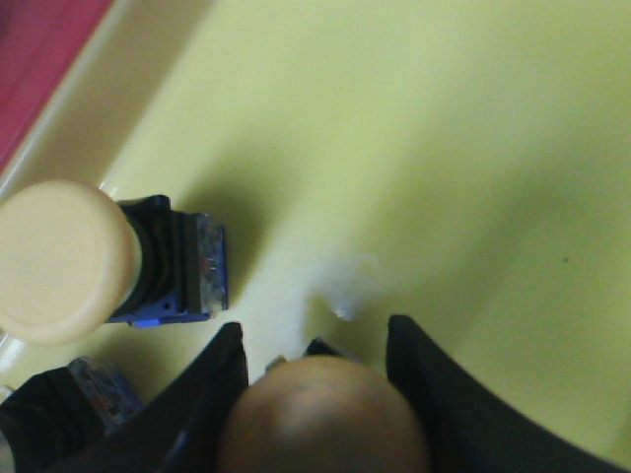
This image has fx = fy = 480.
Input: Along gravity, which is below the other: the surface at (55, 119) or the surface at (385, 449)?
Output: surface at (55, 119)
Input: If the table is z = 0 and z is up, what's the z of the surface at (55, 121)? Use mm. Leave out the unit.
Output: 28
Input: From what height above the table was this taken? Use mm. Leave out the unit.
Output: 178
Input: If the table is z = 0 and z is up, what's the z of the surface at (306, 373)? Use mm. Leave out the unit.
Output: 82
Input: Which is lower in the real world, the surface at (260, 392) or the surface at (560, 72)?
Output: surface at (560, 72)
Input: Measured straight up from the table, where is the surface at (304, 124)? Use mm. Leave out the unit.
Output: 0
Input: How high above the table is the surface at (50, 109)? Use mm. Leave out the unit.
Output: 31
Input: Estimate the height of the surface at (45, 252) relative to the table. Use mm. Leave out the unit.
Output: 79
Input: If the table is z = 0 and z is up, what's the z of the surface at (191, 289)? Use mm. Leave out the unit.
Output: 33
